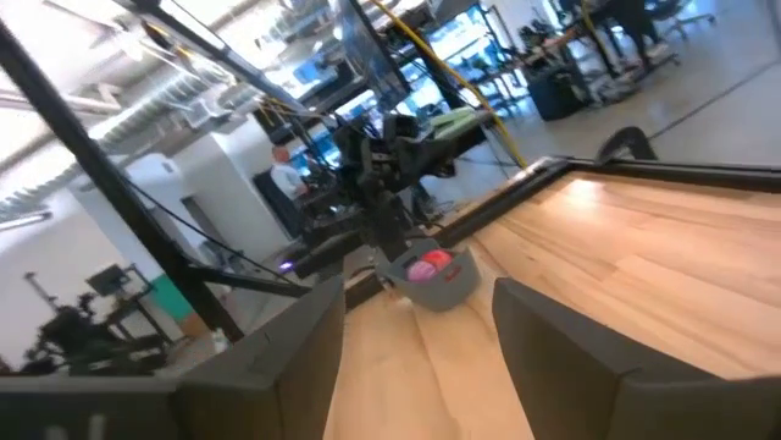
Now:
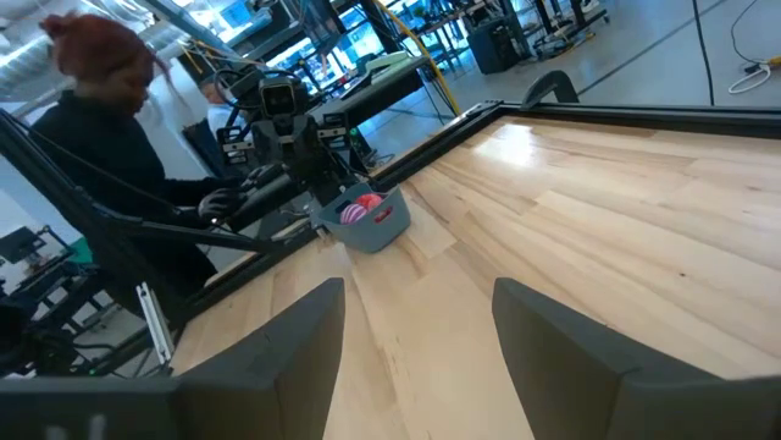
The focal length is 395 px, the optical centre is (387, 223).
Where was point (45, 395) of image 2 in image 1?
on the gripper
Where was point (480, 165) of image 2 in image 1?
[550, 223]
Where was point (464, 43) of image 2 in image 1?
[523, 91]
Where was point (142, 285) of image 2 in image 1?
[217, 330]
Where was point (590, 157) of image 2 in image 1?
[676, 219]
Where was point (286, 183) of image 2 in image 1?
[352, 235]
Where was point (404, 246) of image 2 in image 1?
[474, 307]
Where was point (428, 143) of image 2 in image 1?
[495, 198]
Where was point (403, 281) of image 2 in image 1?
[474, 345]
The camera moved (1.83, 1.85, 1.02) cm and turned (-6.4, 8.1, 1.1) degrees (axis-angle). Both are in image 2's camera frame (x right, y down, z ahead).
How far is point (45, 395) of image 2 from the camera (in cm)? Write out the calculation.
Match in image 1: it moves with the camera, so can't triangulate
Depth by eye ~ 3.4 cm
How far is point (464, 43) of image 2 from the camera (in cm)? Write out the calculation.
Match in image 1: (523, 91)
Lens distortion: small
Corrected for the turn = (523, 91) rotated by (6.4, -8.1, -1.1) degrees = (465, 44)
Parallax in x = 465 - 464 = 1 px, too small to triangulate
Depth by eye ~ 481.5 cm
